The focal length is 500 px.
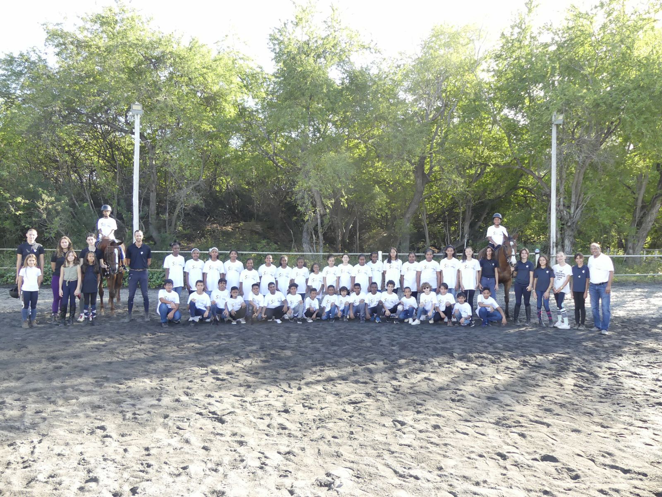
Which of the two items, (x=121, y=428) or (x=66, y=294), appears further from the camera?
(x=66, y=294)

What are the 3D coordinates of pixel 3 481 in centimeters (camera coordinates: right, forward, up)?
(-224, 346, -160)

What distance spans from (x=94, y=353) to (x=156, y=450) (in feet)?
12.8

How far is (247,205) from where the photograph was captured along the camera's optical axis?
2805 centimetres

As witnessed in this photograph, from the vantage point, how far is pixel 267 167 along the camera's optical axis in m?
24.6

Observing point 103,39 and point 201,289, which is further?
point 103,39

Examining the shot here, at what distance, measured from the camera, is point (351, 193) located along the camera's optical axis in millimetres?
24203

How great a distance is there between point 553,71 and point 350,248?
13076 millimetres

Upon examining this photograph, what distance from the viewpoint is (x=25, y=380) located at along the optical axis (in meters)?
5.95

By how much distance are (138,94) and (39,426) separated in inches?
716

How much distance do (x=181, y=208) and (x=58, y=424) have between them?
20.1 m

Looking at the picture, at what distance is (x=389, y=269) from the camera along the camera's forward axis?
11.5 m

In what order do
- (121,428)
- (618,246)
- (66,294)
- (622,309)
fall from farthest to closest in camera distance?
(618,246) > (622,309) > (66,294) > (121,428)

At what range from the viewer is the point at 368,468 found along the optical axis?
3.78 meters

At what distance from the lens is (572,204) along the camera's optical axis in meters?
22.5

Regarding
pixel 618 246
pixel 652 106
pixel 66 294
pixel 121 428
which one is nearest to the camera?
pixel 121 428

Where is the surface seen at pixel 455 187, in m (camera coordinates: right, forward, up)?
(5.97, 24.25, 2.91)

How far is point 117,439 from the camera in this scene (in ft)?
13.9

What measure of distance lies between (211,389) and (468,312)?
6.17m

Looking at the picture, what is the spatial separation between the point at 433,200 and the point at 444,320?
66.4 feet

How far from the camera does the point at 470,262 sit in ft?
35.2

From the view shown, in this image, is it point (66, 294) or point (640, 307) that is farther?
point (640, 307)

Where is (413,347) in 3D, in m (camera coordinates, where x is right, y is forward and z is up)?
(1.32, 8.11, -1.59)
